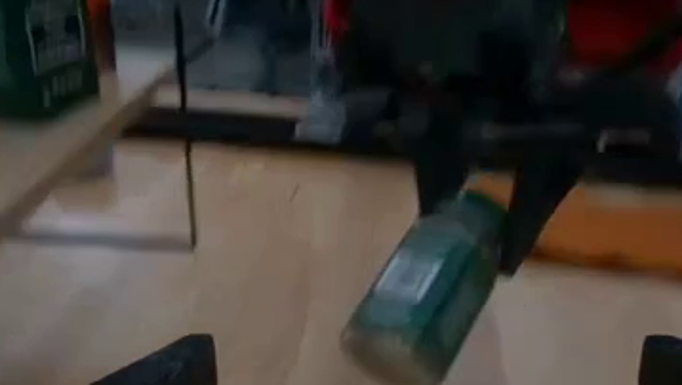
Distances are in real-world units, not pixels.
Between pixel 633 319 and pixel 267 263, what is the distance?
0.913 ft

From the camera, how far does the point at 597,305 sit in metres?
0.449

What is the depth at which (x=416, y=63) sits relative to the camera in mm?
295

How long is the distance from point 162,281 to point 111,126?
0.538 feet

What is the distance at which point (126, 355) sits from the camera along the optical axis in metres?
0.378

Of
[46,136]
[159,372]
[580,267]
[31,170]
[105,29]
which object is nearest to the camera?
[159,372]

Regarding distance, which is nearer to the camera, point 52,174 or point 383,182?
point 52,174

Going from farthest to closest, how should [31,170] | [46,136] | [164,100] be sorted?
[164,100] → [46,136] → [31,170]

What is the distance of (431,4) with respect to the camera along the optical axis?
0.290 m

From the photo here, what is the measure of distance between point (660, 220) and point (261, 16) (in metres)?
3.201

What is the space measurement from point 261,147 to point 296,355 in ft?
1.186

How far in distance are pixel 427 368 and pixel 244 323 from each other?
0.171m

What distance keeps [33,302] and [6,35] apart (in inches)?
8.48

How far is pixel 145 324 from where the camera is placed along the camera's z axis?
407 mm

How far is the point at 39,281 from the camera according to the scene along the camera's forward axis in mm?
446

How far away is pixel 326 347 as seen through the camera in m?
0.391

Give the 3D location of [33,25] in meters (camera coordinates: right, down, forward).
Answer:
(-0.133, -0.071, 0.282)

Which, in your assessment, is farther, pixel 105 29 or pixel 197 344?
pixel 105 29

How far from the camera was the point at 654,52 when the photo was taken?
643 mm

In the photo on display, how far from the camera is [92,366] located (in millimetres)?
367

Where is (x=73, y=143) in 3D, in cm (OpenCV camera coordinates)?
(-11.8, -2.1, 28.4)

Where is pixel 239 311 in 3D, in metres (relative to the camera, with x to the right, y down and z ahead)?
(-0.070, 0.082, 0.424)

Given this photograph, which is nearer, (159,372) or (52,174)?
(159,372)
